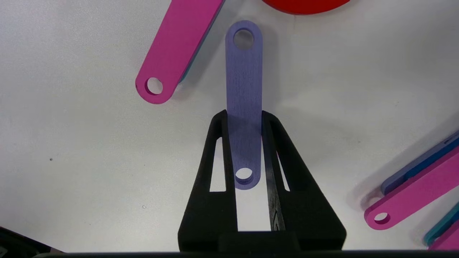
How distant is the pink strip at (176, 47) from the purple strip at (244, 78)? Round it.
4 cm
